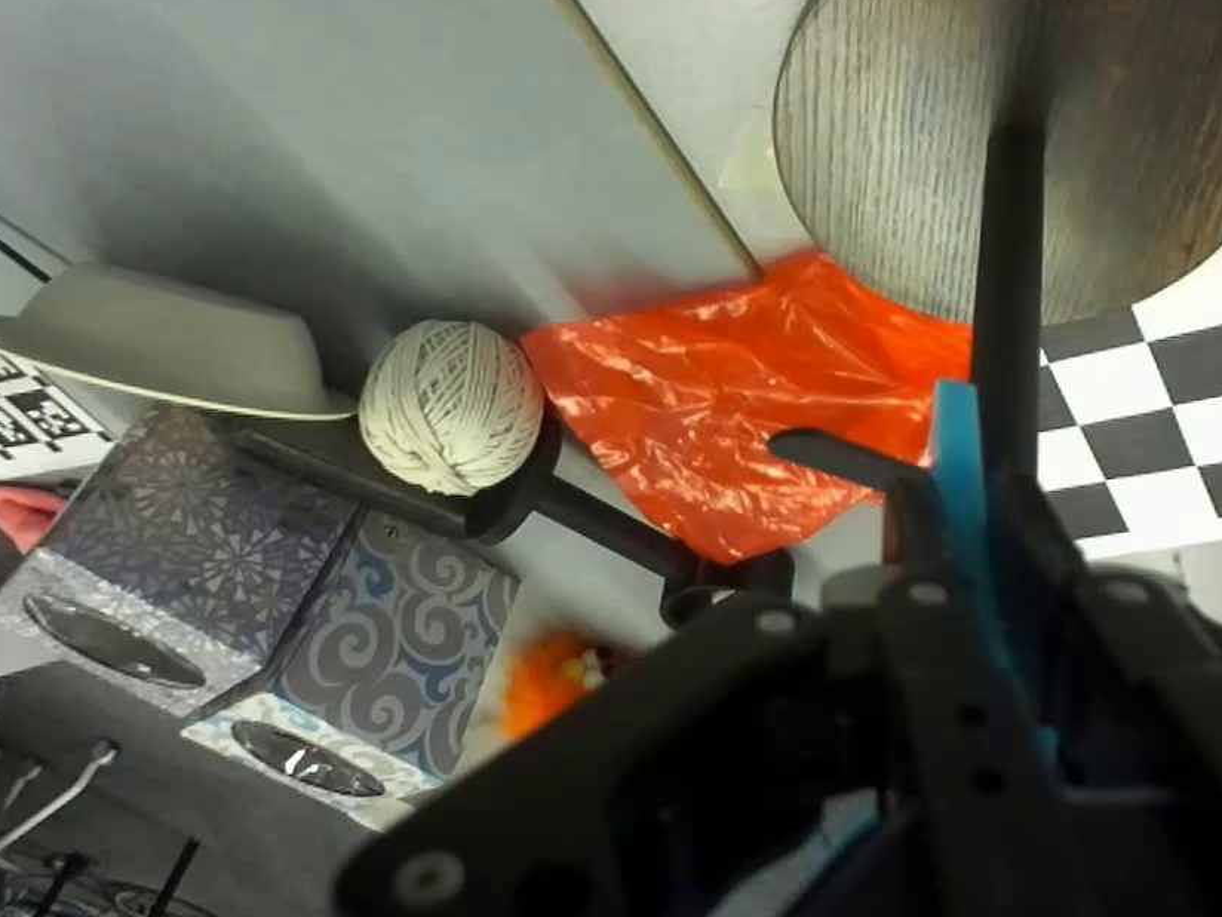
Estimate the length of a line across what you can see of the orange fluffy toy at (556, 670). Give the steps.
Actual span: about 7.0 cm
Opposite edges: (503, 707), (595, 644)
Span in the image = sqrt((595 - 503)^2 + (707 - 644)^2) = 112 px
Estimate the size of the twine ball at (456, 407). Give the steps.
Actual span: about 7.6 cm
Opposite edges: (371, 372), (534, 440)
Span in the image = sqrt((534 - 371)^2 + (440 - 372)^2) = 177 px
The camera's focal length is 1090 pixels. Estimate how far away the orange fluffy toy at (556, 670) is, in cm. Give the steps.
Depth = focal length * actual span / span in the image = 1090 * 7.0 / 112 = 68.1 cm
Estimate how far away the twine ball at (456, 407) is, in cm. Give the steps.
Depth = focal length * actual span / span in the image = 1090 * 7.6 / 177 = 46.8 cm
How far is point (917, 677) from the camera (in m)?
0.104
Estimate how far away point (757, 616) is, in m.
0.120
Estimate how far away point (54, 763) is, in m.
3.862
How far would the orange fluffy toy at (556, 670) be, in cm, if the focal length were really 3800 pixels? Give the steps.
Depth = focal length * actual span / span in the image = 3800 * 7.0 / 112 = 237.5 cm
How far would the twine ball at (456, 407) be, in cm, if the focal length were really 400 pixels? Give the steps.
Depth = focal length * actual span / span in the image = 400 * 7.6 / 177 = 17.2 cm
